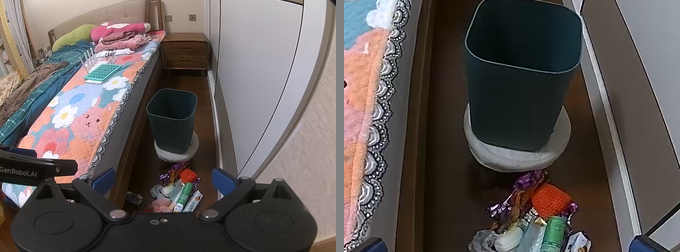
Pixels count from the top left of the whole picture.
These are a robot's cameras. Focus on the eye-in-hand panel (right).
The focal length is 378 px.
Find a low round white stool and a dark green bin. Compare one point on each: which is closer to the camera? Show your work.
Low round white stool: pixel (518, 156), depth ≈ 88.2 cm
Dark green bin: pixel (523, 73), depth ≈ 65.4 cm
Comparison: 65.4 < 88.2
Closer to the camera: dark green bin
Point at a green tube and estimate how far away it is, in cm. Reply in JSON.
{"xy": [552, 243], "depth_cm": 89.1}
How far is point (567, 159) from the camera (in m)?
1.085
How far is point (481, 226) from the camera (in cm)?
93.7
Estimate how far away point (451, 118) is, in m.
1.103
